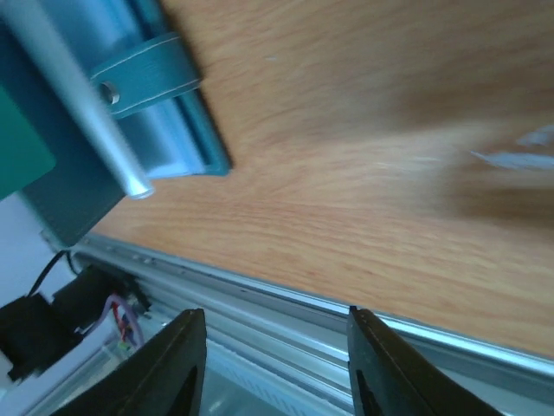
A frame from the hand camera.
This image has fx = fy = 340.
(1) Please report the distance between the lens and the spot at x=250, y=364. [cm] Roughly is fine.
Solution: roughly 29 cm
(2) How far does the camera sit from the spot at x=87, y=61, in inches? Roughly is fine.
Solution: roughly 6 in
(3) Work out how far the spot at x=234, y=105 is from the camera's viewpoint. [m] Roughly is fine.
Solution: roughly 0.14 m
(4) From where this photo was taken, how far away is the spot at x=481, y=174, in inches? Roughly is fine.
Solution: roughly 4 in
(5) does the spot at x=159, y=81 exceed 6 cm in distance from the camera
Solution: yes
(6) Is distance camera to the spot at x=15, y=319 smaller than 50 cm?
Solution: yes
